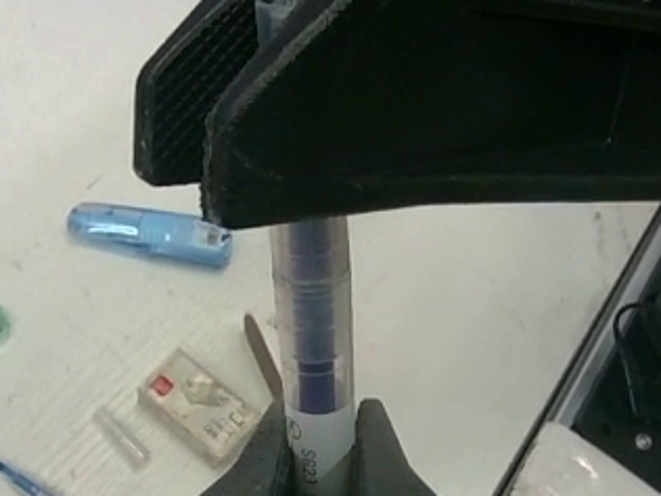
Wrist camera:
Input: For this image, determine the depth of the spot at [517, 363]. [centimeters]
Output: About 45.7cm.
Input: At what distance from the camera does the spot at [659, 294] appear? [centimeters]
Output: Around 46.8cm.
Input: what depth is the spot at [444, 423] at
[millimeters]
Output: 429mm, roughly.
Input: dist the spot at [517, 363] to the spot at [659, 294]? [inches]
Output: ~3.8in
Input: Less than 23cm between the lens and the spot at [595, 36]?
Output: Yes
